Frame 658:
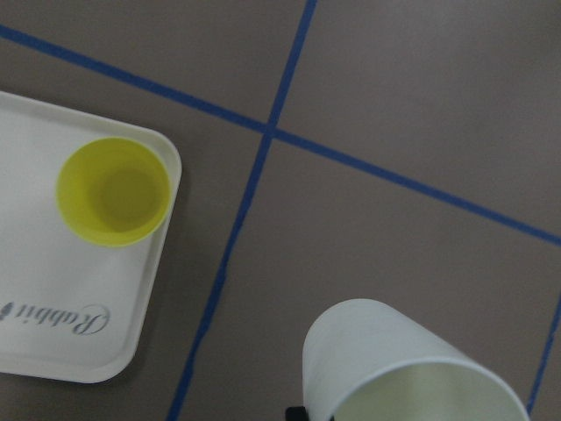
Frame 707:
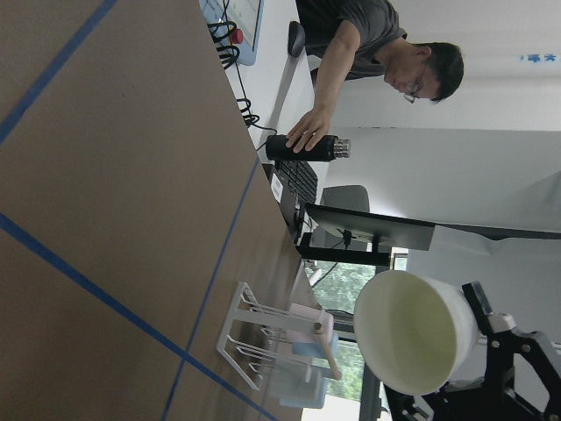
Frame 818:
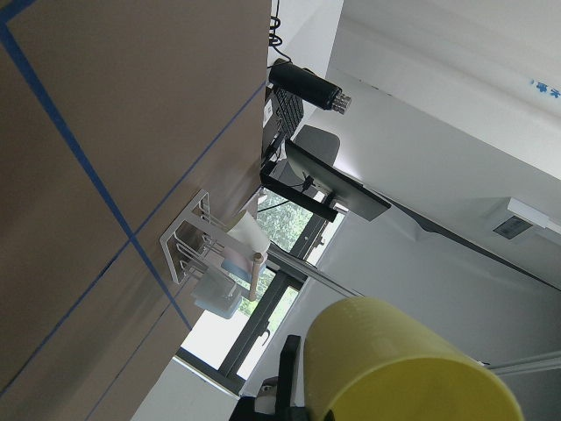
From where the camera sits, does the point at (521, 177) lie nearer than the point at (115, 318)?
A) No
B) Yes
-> A
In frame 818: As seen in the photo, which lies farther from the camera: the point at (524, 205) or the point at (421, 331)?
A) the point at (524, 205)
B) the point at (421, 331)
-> A
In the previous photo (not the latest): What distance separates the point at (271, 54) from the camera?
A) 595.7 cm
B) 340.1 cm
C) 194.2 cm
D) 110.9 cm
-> D
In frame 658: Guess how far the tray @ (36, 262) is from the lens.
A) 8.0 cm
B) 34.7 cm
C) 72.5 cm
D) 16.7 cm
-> B
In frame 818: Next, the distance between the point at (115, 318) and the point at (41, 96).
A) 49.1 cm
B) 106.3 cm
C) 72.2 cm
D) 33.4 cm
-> A
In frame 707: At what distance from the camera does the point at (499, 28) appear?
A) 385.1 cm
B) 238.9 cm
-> B
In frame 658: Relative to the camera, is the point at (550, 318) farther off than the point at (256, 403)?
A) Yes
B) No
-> A
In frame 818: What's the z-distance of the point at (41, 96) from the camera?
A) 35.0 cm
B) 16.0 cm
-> A
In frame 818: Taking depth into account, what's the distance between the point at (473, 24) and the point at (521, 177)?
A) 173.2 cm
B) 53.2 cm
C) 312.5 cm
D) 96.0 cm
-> D
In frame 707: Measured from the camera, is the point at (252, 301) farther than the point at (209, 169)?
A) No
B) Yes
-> B
